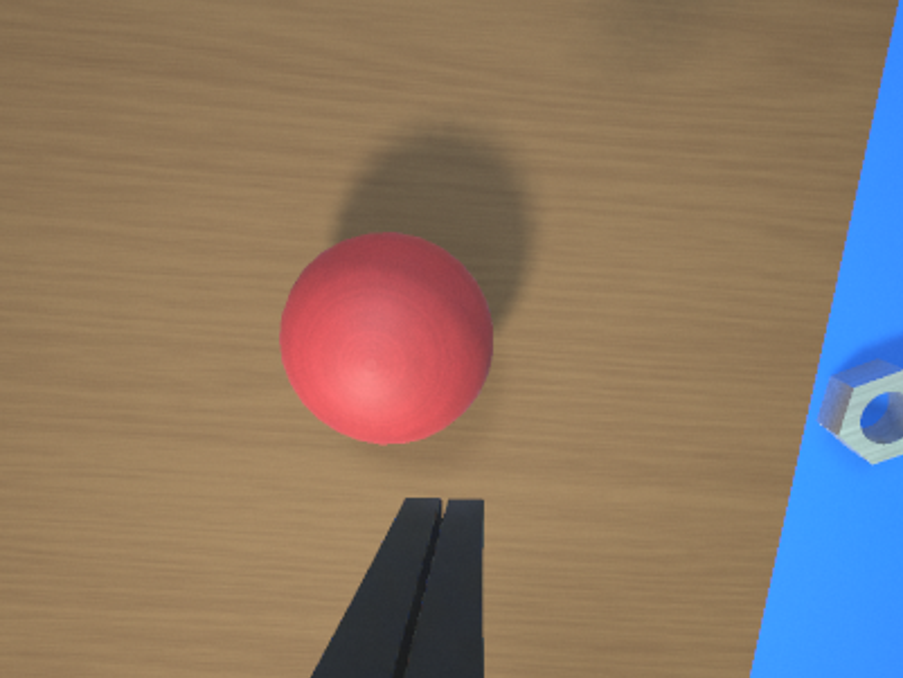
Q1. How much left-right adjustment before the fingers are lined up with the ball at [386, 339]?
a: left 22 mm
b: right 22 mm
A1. a

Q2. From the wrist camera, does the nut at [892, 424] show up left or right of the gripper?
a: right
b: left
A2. a

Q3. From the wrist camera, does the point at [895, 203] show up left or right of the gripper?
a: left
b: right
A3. b

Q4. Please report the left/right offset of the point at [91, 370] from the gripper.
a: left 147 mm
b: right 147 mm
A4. a

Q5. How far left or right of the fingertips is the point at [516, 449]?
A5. Right 15 mm.

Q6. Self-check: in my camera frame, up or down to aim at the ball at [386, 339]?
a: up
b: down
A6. a

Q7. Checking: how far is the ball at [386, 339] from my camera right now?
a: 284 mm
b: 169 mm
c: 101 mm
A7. b

